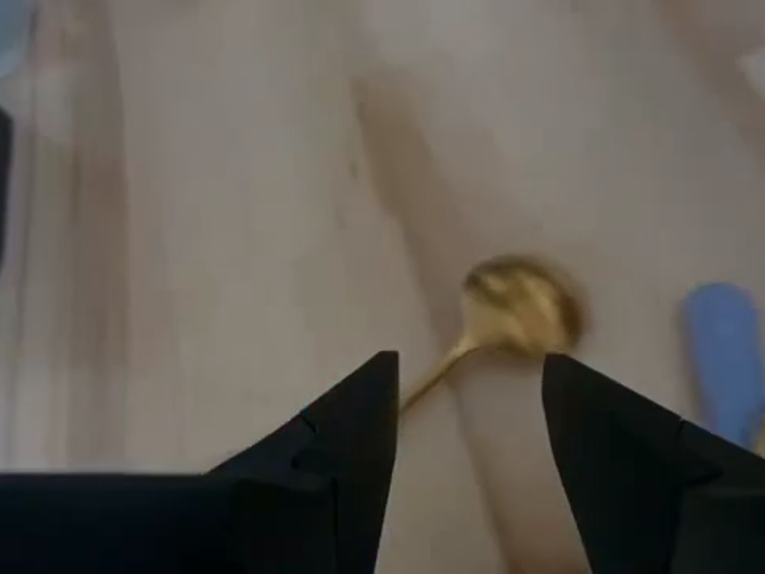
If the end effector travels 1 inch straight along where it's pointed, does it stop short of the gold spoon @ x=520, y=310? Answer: yep
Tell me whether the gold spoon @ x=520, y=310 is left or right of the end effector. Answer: right
